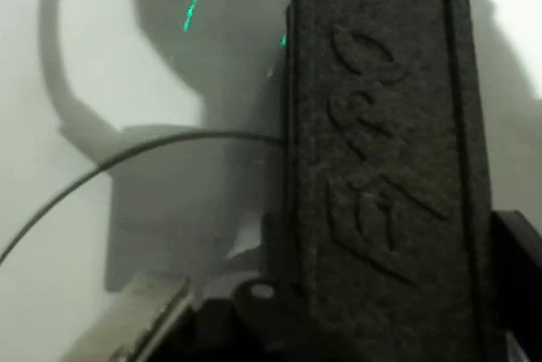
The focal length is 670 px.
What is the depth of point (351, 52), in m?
0.17
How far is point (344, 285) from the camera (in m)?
0.15
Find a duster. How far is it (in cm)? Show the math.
Pixel: (385, 159)
Endpoints: (286, 181), (487, 164)
Apparent span = √((487 - 286)² + (181 - 164)²) = 202 px
Real span ≈ 4.8 cm
Distance = focal length × real span / apparent span = 670 × 4.8 / 202 = 15.9 cm
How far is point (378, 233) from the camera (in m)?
0.15
